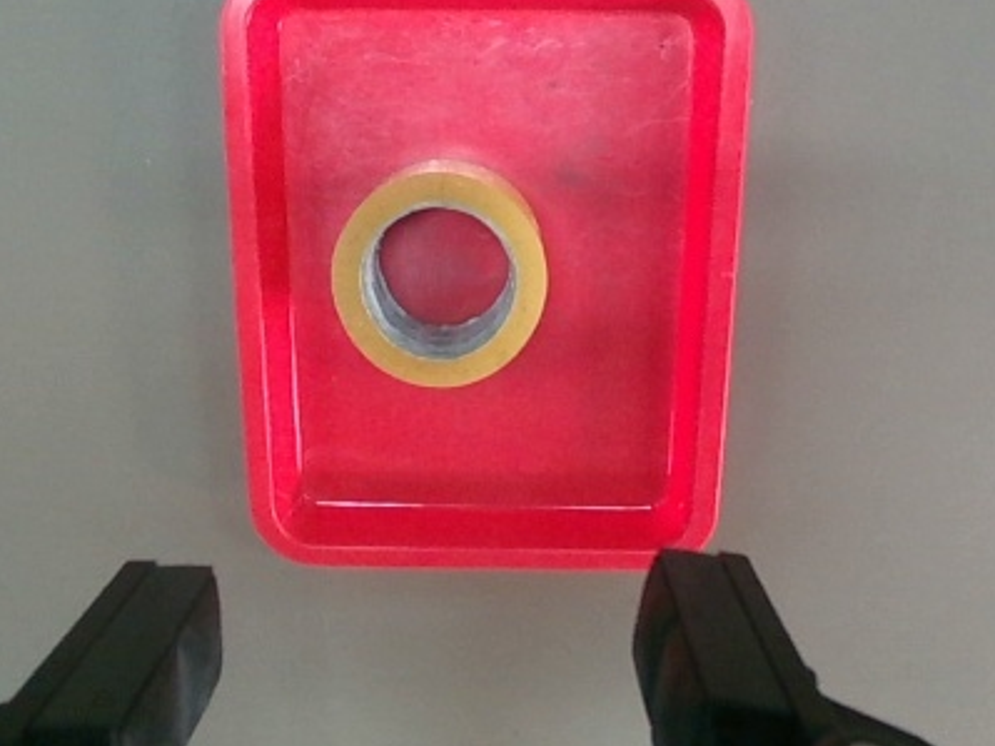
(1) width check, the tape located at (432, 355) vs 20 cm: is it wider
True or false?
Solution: False
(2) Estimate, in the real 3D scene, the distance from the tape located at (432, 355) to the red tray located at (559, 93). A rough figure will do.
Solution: Approx. 15 cm
